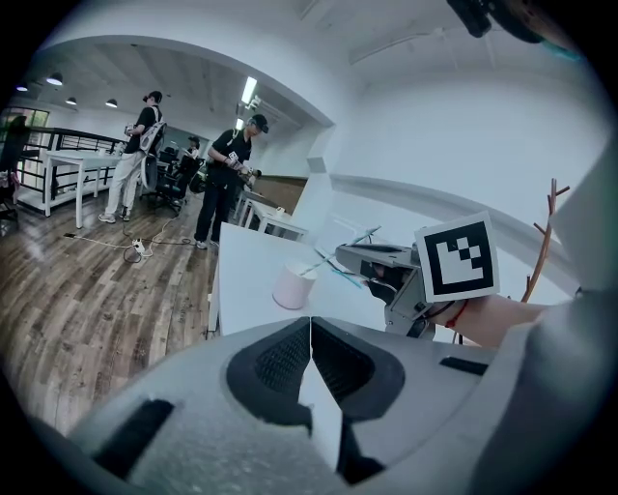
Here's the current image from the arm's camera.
For this image, is the point at column 412, row 152 less than 210cm away from the camera? Write 1 for yes and 0 for no.
1
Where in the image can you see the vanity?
No vanity in view, so I can't say.
Give the pixel coordinates of the cup.
column 293, row 287
depth from camera for the point at column 195, row 220
221.8cm
